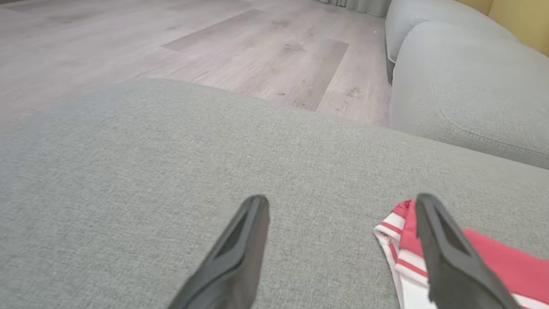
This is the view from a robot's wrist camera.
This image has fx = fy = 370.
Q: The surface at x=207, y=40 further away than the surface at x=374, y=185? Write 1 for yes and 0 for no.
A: 1
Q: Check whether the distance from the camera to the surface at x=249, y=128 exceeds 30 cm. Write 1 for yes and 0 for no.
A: 1
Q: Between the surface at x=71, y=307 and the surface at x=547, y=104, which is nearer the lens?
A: Looking at the surface at x=547, y=104 and the surface at x=71, y=307, the camera sits closer to the surface at x=71, y=307.
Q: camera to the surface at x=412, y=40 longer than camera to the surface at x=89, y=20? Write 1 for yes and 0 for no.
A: 0
